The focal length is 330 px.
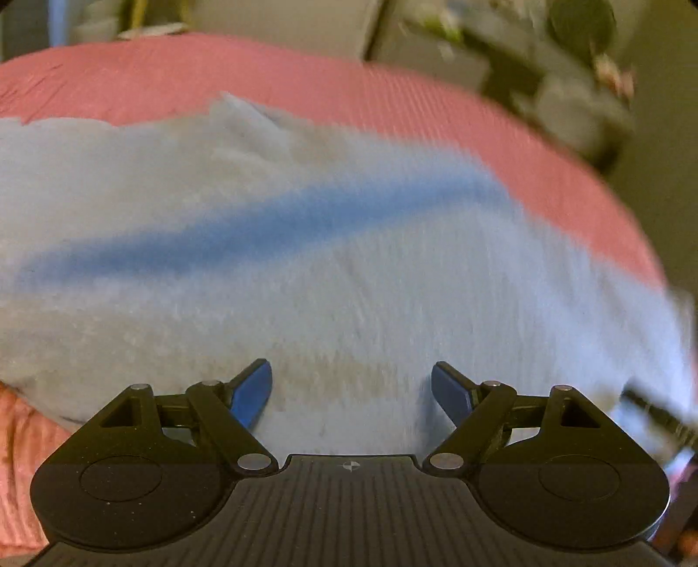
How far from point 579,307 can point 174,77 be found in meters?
0.516

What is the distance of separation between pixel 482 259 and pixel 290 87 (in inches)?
11.60

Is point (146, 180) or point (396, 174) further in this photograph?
point (396, 174)

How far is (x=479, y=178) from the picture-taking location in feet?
0.902

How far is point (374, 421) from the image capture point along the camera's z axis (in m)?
0.154

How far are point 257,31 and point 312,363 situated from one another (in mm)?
1928

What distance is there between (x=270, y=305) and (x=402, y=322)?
2.99 inches

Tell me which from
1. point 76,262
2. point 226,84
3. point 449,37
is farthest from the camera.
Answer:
point 449,37

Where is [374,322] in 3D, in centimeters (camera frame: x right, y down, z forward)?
(1.3, 1.9, 18.5)

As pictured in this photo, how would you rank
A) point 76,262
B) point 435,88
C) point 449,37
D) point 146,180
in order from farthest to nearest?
1. point 449,37
2. point 435,88
3. point 146,180
4. point 76,262

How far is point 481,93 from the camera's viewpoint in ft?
3.788

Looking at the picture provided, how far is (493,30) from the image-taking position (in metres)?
0.932

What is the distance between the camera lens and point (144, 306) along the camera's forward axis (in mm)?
145

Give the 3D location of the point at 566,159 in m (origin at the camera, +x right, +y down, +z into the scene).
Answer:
(0.424, -0.255, 0.505)

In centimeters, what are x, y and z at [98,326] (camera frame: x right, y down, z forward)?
(-12.7, 1.9, 12.6)

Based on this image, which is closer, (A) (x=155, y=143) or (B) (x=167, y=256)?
(B) (x=167, y=256)

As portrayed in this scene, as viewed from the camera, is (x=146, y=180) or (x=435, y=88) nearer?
(x=146, y=180)

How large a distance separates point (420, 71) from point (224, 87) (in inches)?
45.34

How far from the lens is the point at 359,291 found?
0.628ft

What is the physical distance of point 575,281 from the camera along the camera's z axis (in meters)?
0.266

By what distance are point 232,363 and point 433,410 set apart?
0.110 metres

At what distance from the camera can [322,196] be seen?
0.687 feet

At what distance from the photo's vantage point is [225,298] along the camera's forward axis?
0.168 metres
